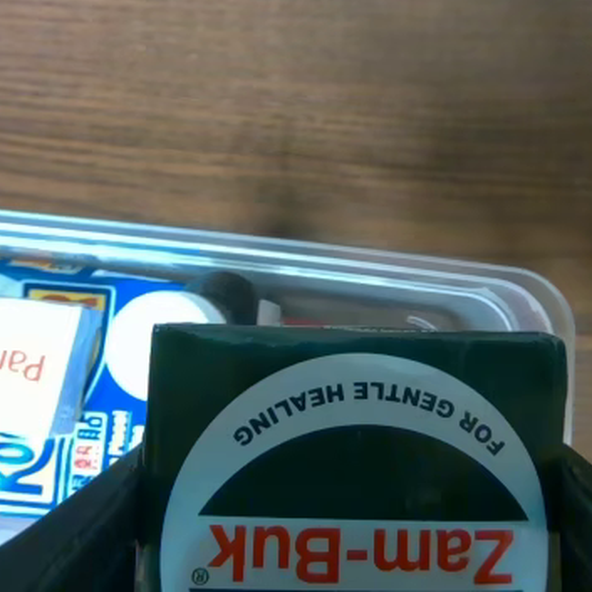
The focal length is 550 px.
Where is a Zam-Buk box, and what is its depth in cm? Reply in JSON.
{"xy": [347, 443], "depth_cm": 7.5}
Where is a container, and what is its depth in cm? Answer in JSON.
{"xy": [336, 284], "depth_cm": 25.8}
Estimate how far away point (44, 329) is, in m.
0.205
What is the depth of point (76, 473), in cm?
22.4
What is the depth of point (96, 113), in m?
0.268
